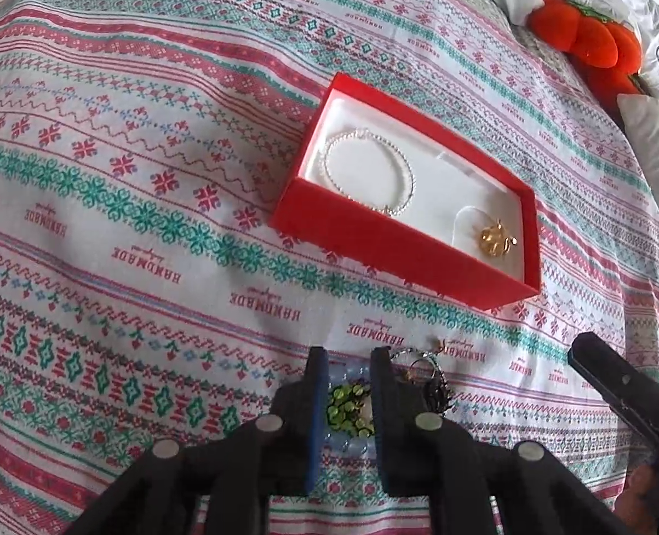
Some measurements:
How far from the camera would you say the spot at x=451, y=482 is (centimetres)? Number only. 5.6
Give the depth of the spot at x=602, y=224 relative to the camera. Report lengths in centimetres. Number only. 37.6
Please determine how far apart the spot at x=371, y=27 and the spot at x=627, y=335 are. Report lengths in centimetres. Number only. 52.6
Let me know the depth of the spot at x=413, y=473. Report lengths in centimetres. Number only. 6.6
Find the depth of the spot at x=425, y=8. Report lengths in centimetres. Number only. 30.4
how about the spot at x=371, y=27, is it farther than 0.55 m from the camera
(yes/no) No.
